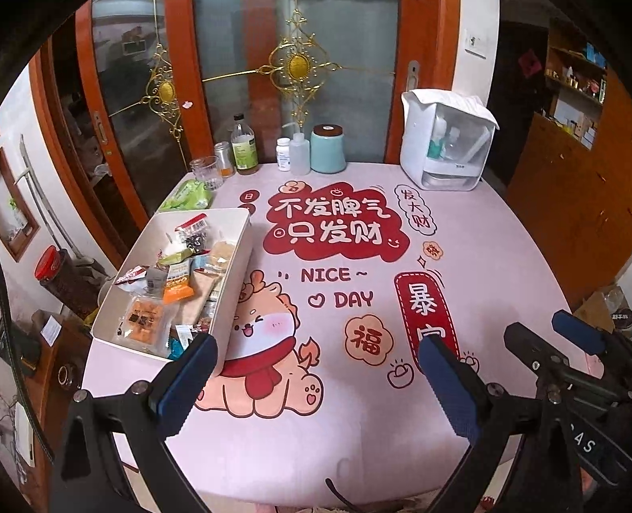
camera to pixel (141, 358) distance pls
33.6cm
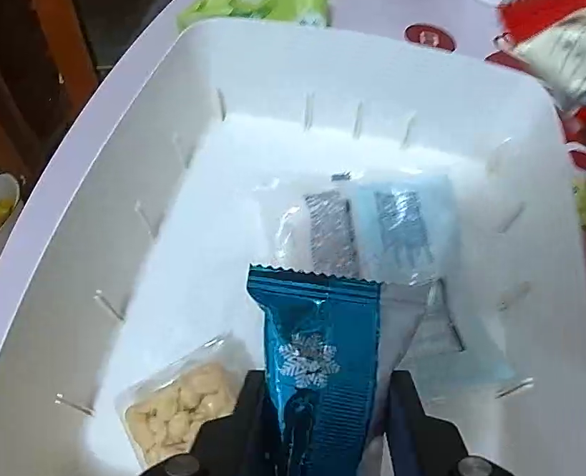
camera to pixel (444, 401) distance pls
21.7cm
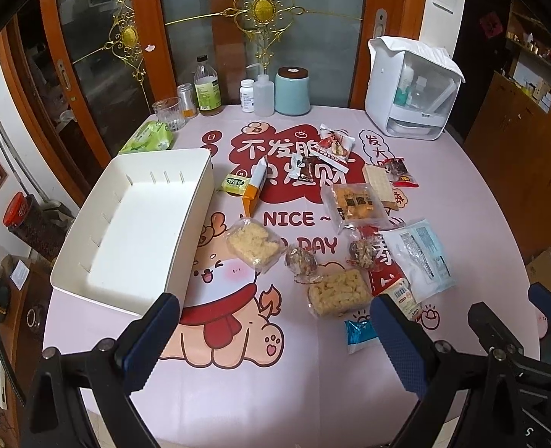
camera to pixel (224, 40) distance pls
54.8cm
